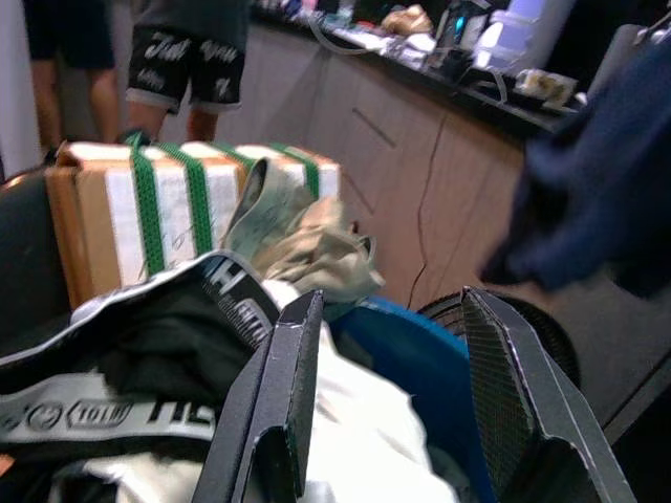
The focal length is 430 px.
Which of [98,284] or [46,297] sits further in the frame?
[46,297]

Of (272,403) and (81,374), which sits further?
(81,374)

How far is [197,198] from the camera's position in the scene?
0.32 meters

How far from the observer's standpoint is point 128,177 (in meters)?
0.29

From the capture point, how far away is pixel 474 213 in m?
0.88

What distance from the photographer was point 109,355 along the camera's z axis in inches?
8.25

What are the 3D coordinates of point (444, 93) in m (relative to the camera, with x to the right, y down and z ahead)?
(0.241, -0.364, 0.984)

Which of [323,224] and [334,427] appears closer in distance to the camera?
[334,427]

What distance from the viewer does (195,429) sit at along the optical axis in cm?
19.6

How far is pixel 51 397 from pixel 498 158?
2.705 feet

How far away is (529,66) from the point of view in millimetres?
1204

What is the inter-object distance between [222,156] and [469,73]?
814 mm

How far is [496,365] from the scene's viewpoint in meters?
0.08

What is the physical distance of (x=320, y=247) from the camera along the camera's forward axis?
30.6 cm

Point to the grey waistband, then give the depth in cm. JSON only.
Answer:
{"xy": [142, 419], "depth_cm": 19.7}

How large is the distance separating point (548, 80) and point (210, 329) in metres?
1.12

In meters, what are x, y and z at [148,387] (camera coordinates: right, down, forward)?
(-0.091, 0.065, 0.199)

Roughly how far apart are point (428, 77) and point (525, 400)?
3.570 feet
